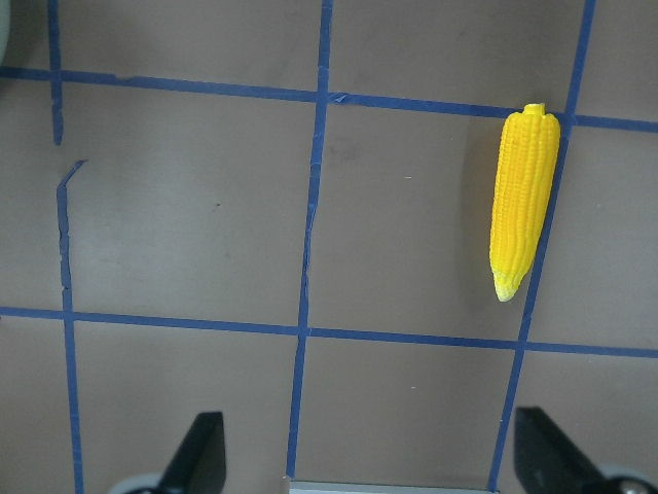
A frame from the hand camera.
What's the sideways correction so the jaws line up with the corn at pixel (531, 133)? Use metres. Right: 0.158 metres
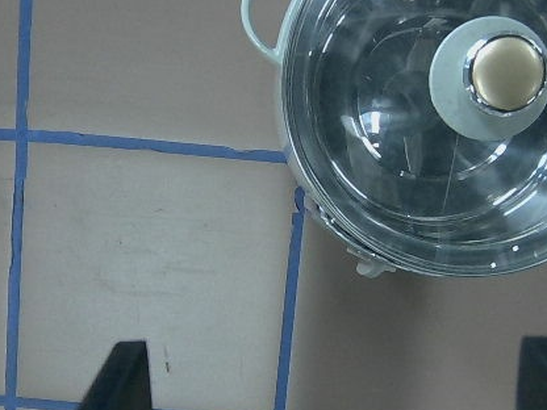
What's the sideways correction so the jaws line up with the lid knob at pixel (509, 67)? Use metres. Right: 0.099 metres
